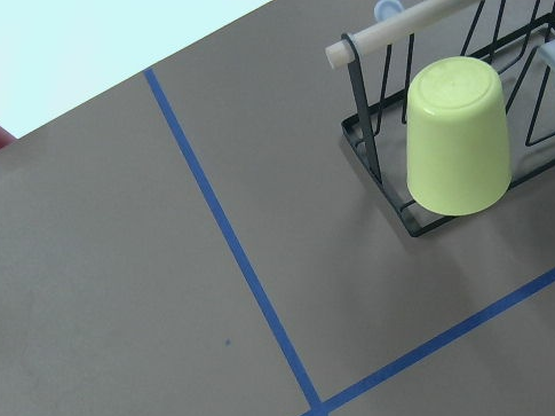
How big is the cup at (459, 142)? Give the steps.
True size ≈ 10.5 cm
Endpoints: (459, 56), (459, 214)
Size in the image = 214 - 56 = 158 px
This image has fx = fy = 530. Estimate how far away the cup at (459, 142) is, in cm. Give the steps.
Distance = focal length × true size / size in the image = 530 × 10.5 / 158 = 35.2 cm
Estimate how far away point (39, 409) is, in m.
0.47
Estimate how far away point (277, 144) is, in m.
0.52
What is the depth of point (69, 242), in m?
0.51
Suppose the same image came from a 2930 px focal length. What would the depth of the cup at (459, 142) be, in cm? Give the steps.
Distance = focal length × true size / size in the image = 2930 × 10.5 / 158 = 194.7 cm
